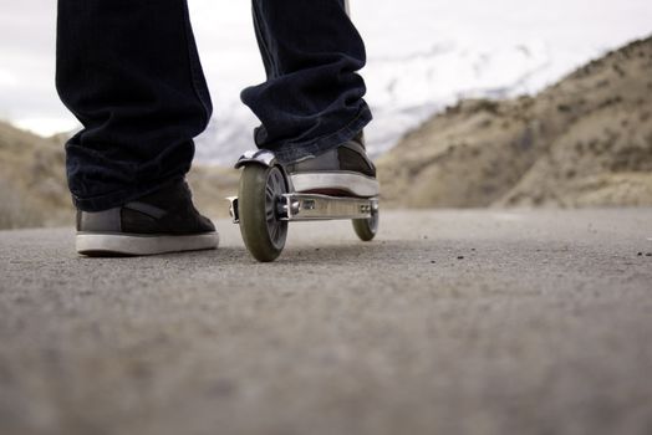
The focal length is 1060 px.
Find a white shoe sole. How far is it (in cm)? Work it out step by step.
Pixel: (142, 244)
Opposite edges: (76, 245), (218, 242)
Apparent span = √((218 - 76)² + (245 - 242)²) = 142 px
Real span ≈ 20.9 cm
Distance = focal length · real span / apparent span = 1060 · 20.9 / 142 = 156.0 cm
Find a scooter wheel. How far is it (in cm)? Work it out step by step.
Pixel: (261, 211)
Opposite edges: (258, 164), (265, 261)
Apparent span = √((265 - 258)² + (261 - 164)²) = 97 px
Real span ≈ 12.9 cm
Distance = focal length · real span / apparent span = 1060 · 12.9 / 97 = 141.0 cm
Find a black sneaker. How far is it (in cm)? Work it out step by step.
Pixel: (147, 226)
Opposite edges: (77, 234), (209, 220)
Apparent span = √((209 - 77)² + (234 - 220)²) = 133 px
Real span ≈ 19.9 cm
Distance = focal length · real span / apparent span = 1060 · 19.9 / 133 = 158.6 cm
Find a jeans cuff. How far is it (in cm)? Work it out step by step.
Pixel: (120, 195)
Opposite edges: (75, 206), (182, 179)
Apparent span = √((182 - 75)² + (206 - 179)²) = 110 px
Real span ≈ 16.2 cm
Distance = focal length · real span / apparent span = 1060 · 16.2 / 110 = 156.1 cm
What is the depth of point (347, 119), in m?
1.59
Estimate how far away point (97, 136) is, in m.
1.55
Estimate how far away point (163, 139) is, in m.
1.58
